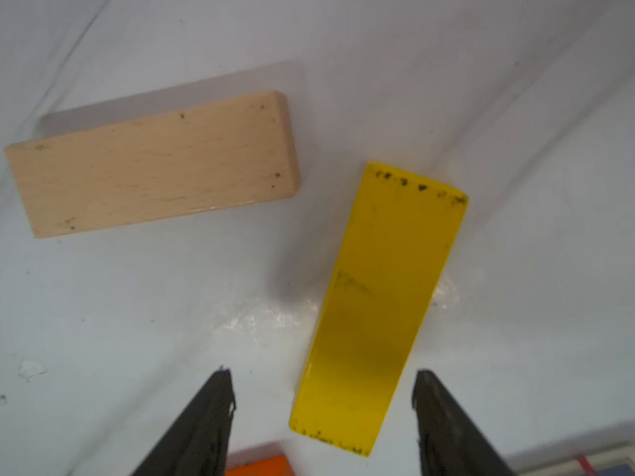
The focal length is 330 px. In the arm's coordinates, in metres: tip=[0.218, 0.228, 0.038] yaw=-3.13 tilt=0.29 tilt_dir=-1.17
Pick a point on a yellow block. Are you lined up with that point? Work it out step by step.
Yellow block: pixel (381, 299)
Spot straight below the gripper: (326, 367)
Offset right in the image ≈ 0.016 m
Offset up in the image ≈ 0.023 m
Image right, in the arm's axes = (cos(yaw), sin(yaw)) = (cos(-3.13), sin(-3.13)) = (-1.000, -0.012)
Image up, in the arm's axes = (-sin(yaw), cos(yaw)) = (0.012, -1.000)
Move = offset right × image right + offset up × image up = 0.016 × (-1.000, -0.012) + 0.023 × (0.012, -1.000) = (-0.016, -0.023) m
Target = tip + move = (0.218, 0.228) + (-0.016, -0.023) = (0.202, 0.205) m
Distance to move = √((-0.016)² + (-0.023)²) = 0.028 m
Lined up (within 0.02 m)? 0.028 ≥ 0.02, so no
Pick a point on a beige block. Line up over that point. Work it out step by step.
Beige block: pixel (154, 165)
Spot straight below the gripper: (326, 367)
Offset right in the image ≈ -0.053 m
Offset up in the image ≈ 0.059 m
Image right, in the arm's axes = (cos(yaw), sin(yaw)) = (cos(-3.13), sin(-3.13)) = (-1.000, -0.012)
Image up, in the arm's axes = (-sin(yaw), cos(yaw)) = (0.012, -1.000)
Move = offset right × image right + offset up × image up = -0.053 × (-1.000, -0.012) + 0.059 × (0.012, -1.000) = (0.054, -0.058) m
Target = tip + move = (0.218, 0.228) + (0.054, -0.058) = (0.272, 0.170) m
Distance to move = √(0.054² + (-0.058)²) = 0.079 m
Lined up before the move (within 0.02 m)? 0.079 ≥ 0.02, so no
